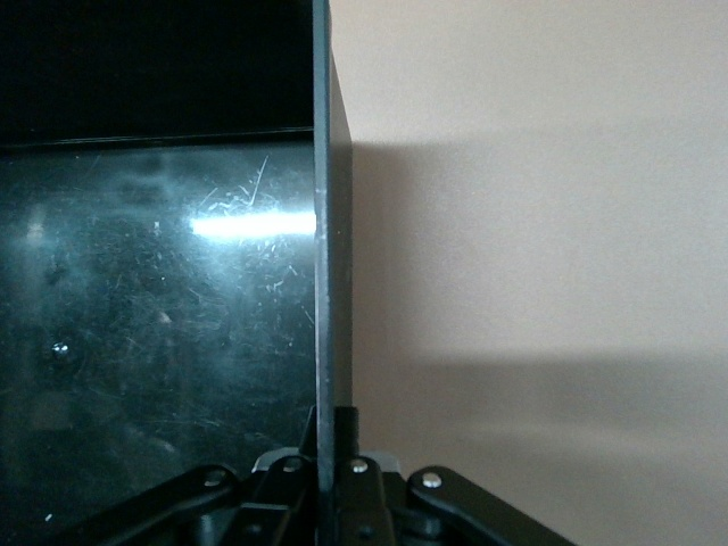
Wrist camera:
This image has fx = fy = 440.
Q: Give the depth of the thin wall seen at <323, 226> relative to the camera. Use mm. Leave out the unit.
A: 106
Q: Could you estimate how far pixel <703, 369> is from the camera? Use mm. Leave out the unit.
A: 195
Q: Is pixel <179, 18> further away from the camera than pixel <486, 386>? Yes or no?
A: no
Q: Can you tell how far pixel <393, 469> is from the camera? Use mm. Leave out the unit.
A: 149
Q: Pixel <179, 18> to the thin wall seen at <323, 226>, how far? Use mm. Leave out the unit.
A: 81
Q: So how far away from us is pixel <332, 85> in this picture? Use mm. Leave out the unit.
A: 122
